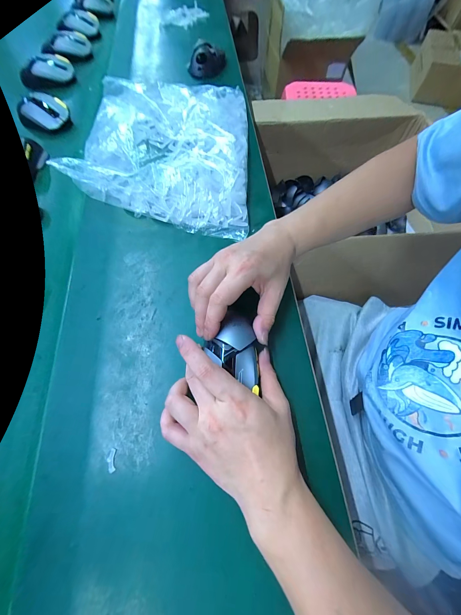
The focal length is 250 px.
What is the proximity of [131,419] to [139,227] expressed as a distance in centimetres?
26.8

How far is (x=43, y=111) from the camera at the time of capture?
1.609 feet

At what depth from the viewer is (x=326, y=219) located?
0.311 m

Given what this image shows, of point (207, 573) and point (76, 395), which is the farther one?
point (76, 395)

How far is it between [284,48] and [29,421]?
166.0 centimetres

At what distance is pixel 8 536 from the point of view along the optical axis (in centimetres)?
22.9

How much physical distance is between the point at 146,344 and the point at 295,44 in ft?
5.273

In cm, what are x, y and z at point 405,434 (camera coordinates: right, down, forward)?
(19.7, 14.3, 28.3)

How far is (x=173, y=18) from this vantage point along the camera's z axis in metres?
0.754

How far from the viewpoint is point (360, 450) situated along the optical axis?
13.60 inches

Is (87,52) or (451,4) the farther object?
(451,4)

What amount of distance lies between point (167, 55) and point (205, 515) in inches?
36.46

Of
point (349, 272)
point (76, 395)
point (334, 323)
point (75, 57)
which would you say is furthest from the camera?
point (75, 57)

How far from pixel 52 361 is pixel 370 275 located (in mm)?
553

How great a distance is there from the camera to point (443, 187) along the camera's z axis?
275mm

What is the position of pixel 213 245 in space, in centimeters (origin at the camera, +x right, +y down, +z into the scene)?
(-2.5, -9.3, 37.4)

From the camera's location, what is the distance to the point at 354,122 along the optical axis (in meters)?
0.608

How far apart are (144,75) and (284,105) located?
378 mm

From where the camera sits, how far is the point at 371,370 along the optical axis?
1.092ft

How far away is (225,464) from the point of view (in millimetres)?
221

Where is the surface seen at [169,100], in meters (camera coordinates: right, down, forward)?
(-0.120, -0.405, 0.494)

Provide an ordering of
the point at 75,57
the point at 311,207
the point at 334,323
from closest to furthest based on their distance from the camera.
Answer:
the point at 311,207
the point at 334,323
the point at 75,57

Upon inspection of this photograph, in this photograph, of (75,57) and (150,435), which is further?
(75,57)
